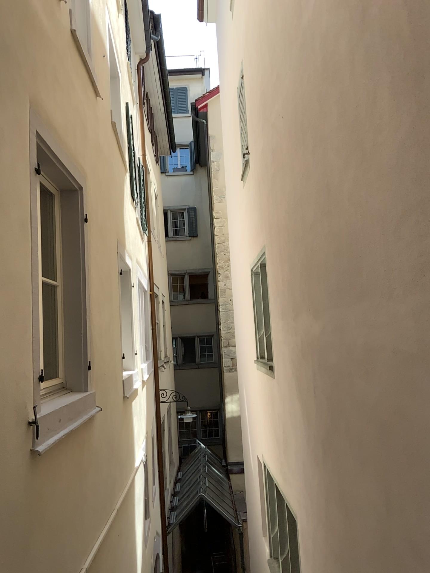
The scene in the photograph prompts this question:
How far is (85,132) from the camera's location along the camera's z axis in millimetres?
3750

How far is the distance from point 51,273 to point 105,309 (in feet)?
3.03

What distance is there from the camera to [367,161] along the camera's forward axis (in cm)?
213

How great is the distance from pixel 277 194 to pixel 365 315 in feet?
7.39

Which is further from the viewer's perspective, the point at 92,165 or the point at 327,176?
the point at 92,165

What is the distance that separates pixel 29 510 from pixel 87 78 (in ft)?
10.8

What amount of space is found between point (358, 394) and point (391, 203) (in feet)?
3.44

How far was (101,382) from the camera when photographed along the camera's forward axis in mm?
4000

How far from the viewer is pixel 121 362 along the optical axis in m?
4.90

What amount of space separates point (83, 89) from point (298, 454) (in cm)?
346

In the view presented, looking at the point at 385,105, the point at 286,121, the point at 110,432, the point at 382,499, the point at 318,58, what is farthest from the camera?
the point at 110,432

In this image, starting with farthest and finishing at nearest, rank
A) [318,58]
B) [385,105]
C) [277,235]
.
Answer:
[277,235]
[318,58]
[385,105]

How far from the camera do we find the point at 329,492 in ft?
10.2

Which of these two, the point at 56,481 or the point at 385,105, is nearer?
the point at 385,105

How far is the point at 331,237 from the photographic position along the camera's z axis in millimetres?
2783

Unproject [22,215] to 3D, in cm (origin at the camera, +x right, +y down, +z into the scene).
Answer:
(-92, -33, 227)

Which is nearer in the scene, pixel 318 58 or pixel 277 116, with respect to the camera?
pixel 318 58

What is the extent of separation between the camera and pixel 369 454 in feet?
7.62

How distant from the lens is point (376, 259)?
2119 mm

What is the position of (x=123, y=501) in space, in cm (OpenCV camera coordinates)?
(-88, 205, 452)

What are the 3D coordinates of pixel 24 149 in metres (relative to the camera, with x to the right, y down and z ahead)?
(-0.93, -0.65, 2.31)

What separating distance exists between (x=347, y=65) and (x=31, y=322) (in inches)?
77.9

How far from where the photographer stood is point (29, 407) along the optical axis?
225cm
